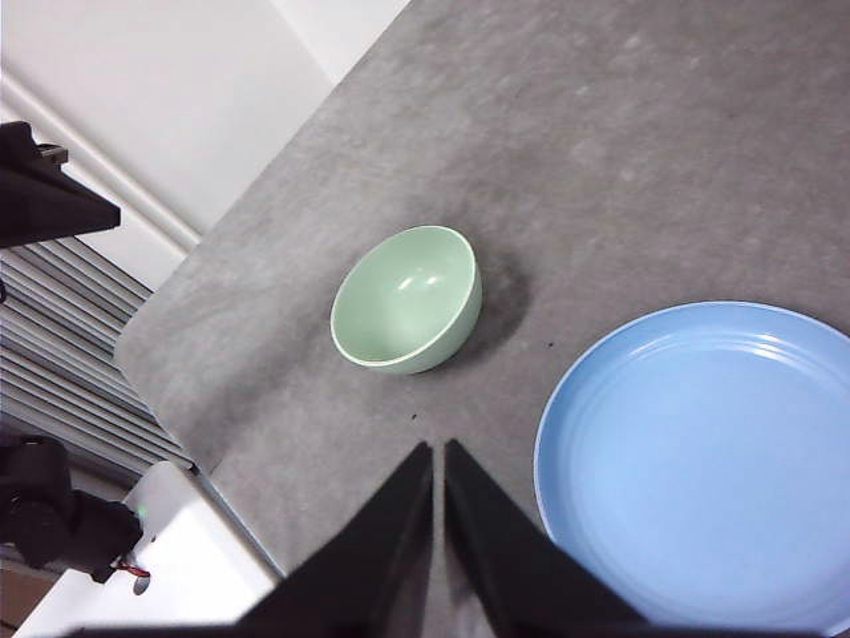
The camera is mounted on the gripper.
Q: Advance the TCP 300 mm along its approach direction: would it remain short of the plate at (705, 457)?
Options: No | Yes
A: No
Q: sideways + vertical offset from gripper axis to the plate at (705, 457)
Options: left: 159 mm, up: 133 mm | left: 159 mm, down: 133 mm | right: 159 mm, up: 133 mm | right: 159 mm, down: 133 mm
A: right: 159 mm, down: 133 mm
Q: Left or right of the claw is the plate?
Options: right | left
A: right
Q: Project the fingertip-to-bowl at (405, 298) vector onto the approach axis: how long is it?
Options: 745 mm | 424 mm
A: 424 mm
